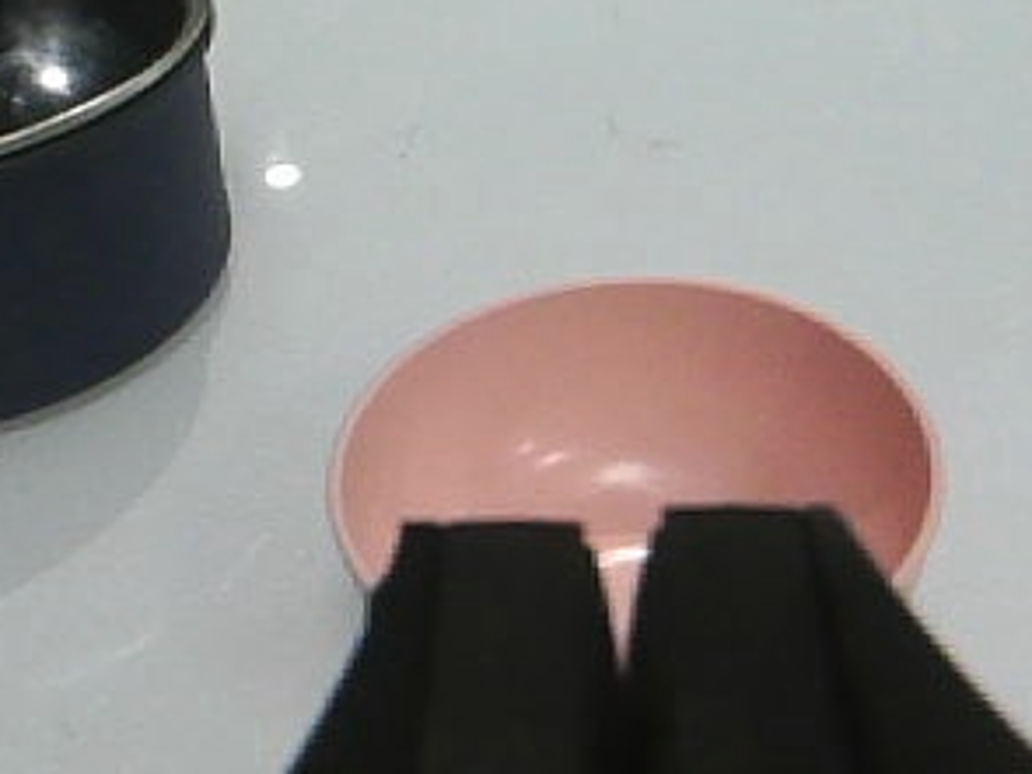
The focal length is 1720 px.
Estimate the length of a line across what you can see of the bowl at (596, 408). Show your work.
Real size ≈ 13.2 cm
Edge pixels: (329, 496), (920, 409)
Size in the image = √((920 − 329)² + (496 − 409)²) = 597 px
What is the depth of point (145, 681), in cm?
40.6
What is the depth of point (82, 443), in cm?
47.9
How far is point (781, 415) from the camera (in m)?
0.426
